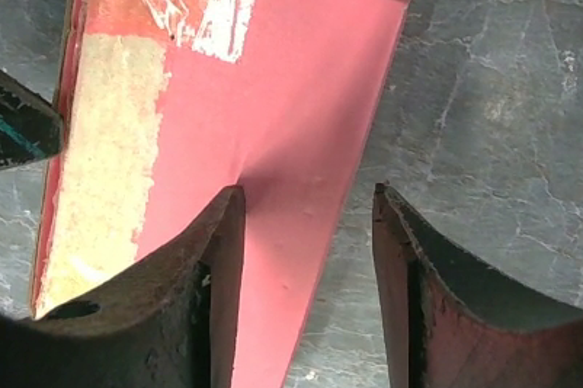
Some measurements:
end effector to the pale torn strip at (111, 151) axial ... 1.4 centimeters
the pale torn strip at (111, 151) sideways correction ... Left by 5.4 centimeters
